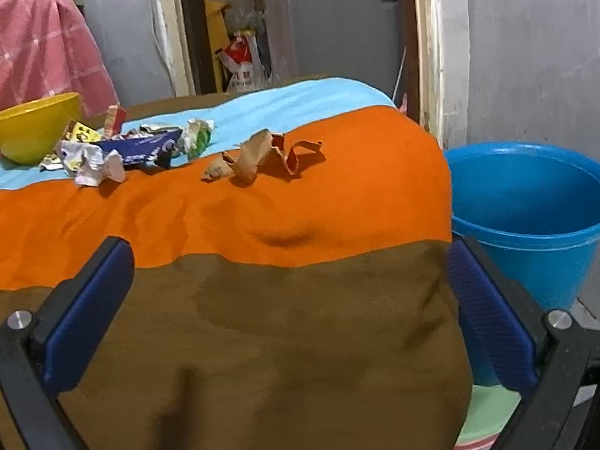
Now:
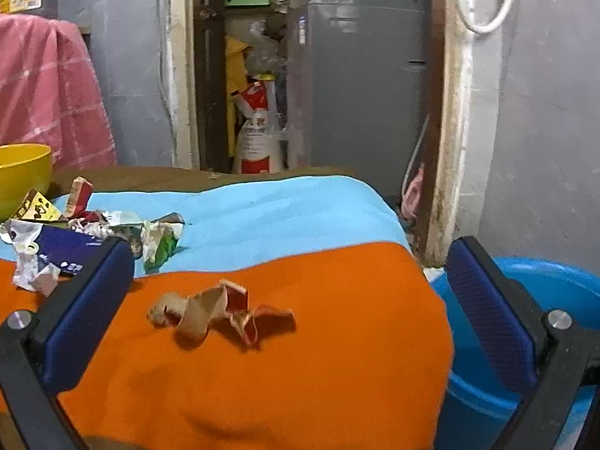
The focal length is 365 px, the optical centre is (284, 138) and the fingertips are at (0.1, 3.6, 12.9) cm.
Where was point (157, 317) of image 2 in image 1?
[212, 172]
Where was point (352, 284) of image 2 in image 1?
[363, 130]
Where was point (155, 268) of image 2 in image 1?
[196, 155]
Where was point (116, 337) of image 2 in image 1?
[181, 193]
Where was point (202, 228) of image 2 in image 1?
[228, 128]
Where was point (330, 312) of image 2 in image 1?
[350, 148]
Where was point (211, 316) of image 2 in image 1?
[259, 158]
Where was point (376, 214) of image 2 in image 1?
[371, 92]
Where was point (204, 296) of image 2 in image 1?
[252, 140]
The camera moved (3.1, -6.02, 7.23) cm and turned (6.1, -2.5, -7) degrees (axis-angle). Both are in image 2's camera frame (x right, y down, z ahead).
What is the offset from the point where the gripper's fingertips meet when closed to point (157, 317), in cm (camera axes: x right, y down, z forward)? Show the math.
Match in image 1: (212, 172)
Lens distortion: too large to triangulate
Depth ≈ 19.3 cm
Right of the camera ≈ -7.7 cm
Down from the camera ≈ 10.9 cm
From the fingertips = (right, down, depth) - fingertips = (-7.7, 10.9, 19.3) - (0.1, 3.6, 12.9) = (-7.8, 7.3, 6.4) cm
Between the fingers? no
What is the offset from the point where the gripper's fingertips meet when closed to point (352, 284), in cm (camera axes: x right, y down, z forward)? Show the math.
Match in image 1: (363, 130)
Lens distortion: too large to triangulate
Depth ≈ 21.6 cm
Right of the camera ≈ 4.4 cm
Down from the camera ≈ 9.3 cm
From the fingertips = (right, down, depth) - fingertips = (4.4, 9.3, 21.6) - (0.1, 3.6, 12.9) = (4.3, 5.7, 8.7) cm
Between the fingers? no
